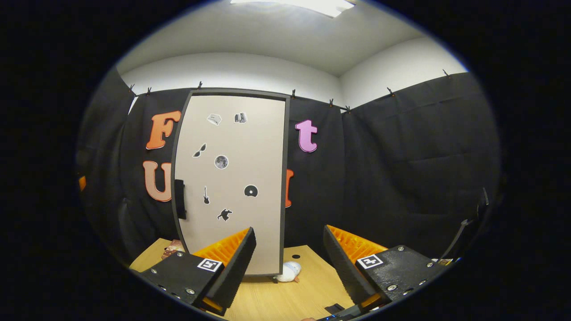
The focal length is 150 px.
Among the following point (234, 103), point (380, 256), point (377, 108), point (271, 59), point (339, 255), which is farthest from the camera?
point (271, 59)

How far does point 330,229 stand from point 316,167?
3.327 feet

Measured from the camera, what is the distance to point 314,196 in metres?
1.105

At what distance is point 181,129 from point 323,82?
7.319 feet

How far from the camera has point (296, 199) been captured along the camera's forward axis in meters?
1.062

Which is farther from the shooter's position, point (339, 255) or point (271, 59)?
point (271, 59)

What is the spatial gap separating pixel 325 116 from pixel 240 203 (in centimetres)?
115.0

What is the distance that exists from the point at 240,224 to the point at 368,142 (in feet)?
3.644

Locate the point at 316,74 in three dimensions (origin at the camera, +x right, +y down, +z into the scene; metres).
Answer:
(0.490, -1.641, 1.868)

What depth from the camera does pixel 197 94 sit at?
398 mm

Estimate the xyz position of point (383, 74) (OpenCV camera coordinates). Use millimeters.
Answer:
(1231, -1296, 1154)

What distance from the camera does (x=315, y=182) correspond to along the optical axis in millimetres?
1116

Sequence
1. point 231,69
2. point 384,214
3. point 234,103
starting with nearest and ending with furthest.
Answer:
point 234,103, point 384,214, point 231,69

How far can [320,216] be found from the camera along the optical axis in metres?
1.108

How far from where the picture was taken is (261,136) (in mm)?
451

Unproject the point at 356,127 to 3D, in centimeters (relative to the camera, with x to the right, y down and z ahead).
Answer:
(64.2, -37.8, 117.7)

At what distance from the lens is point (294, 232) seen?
1.035 meters

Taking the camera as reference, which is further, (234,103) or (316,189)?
(316,189)

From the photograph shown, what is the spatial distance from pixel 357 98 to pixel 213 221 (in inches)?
85.08

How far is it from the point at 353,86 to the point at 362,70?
0.375 metres

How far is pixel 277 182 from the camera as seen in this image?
0.453 meters

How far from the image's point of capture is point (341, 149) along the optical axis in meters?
1.218
